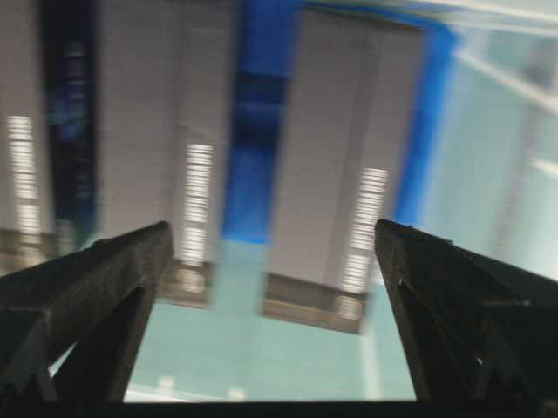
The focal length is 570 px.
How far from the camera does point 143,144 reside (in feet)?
0.802

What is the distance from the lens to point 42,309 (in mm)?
91

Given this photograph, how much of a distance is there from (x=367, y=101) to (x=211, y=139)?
0.067m

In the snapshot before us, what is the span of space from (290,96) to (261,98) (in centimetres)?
7.9

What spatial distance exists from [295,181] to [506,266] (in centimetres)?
14.2

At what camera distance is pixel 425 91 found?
30.6 centimetres

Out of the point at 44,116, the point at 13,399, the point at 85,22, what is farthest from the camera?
the point at 85,22

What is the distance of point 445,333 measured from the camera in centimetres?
12.4

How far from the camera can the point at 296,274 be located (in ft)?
0.848

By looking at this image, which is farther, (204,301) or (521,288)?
(204,301)

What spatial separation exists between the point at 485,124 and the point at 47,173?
8.07 inches

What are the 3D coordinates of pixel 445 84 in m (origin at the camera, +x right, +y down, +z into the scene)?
(0.091, -0.071, 0.305)

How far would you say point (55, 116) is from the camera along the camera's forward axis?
0.834 feet

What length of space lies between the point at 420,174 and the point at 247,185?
3.95 inches

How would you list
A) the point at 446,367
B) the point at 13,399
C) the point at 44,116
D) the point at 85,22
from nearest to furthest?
the point at 13,399
the point at 446,367
the point at 44,116
the point at 85,22

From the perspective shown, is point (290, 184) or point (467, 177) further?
point (467, 177)

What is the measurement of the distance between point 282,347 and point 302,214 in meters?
0.189

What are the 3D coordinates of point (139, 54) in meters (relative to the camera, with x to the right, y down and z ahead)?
(-0.056, -0.066, 0.230)

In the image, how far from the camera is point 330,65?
22.6 cm

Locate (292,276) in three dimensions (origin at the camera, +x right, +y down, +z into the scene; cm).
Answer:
(0.8, 2.7, 25.9)

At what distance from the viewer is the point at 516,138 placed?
0.249 m

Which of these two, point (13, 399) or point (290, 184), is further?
point (290, 184)

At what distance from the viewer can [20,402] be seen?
8.6 centimetres
